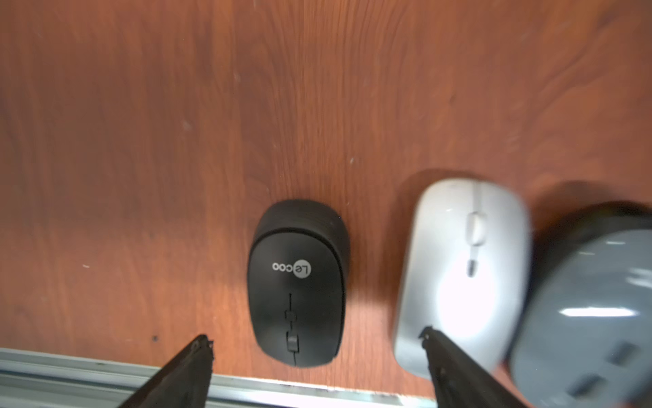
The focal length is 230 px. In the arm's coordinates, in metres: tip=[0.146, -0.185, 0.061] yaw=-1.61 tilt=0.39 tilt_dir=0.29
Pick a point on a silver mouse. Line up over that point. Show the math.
Silver mouse: pixel (461, 265)
Going straight down, the gripper lands at: (327, 305)
Gap right in the image ≈ 0.067 m
Gap up in the image ≈ 0.023 m
Image right, in the arm's axes = (cos(yaw), sin(yaw)) = (cos(-1.61), sin(-1.61)) = (-0.039, -0.999)
Image up, in the arm's axes = (-sin(yaw), cos(yaw)) = (0.999, -0.039)
Move = gap right × image right + gap up × image up = 0.067 × (-0.039, -0.999) + 0.023 × (0.999, -0.039) = (0.020, -0.068) m
New position = tip + move = (0.146, -0.185) + (0.020, -0.068) = (0.166, -0.253) m
Distance to move = √(0.020² + (-0.068)²) = 0.071 m
Lined up before the move (within 0.02 m)? 0.071 ≥ 0.02, so no
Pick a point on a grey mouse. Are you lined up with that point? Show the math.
Grey mouse: pixel (582, 307)
Going straight down, the gripper lands at: (327, 305)
Gap right in the image ≈ 0.123 m
Gap up in the image ≈ 0.005 m
Image right, in the arm's axes = (cos(yaw), sin(yaw)) = (cos(-1.61), sin(-1.61)) = (-0.039, -0.999)
Image up, in the arm's axes = (-sin(yaw), cos(yaw)) = (0.999, -0.039)
Move = gap right × image right + gap up × image up = 0.123 × (-0.039, -0.999) + 0.005 × (0.999, -0.039) = (0.000, -0.123) m
New position = tip + move = (0.146, -0.185) + (0.000, -0.123) = (0.146, -0.308) m
Distance to move = √(0.000² + (-0.123)²) = 0.123 m
Lined up (within 0.02 m)? 0.123 ≥ 0.02, so no
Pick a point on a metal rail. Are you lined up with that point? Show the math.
Metal rail: pixel (106, 367)
Going straight down, the gripper lands at: (327, 305)
Gap right in the image ≈ -0.194 m
Gap up in the image ≈ -0.085 m
Image right, in the arm's axes = (cos(yaw), sin(yaw)) = (cos(-1.61), sin(-1.61)) = (-0.039, -0.999)
Image up, in the arm's axes = (-sin(yaw), cos(yaw)) = (0.999, -0.039)
Move = gap right × image right + gap up × image up = -0.194 × (-0.039, -0.999) + (-0.085) × (0.999, -0.039) = (-0.077, 0.197) m
New position = tip + move = (0.146, -0.185) + (-0.077, 0.197) = (0.069, 0.012) m
Distance to move = √((-0.077)² + 0.197²) = 0.212 m
Lined up (within 0.02 m)? 0.212 ≥ 0.02, so no
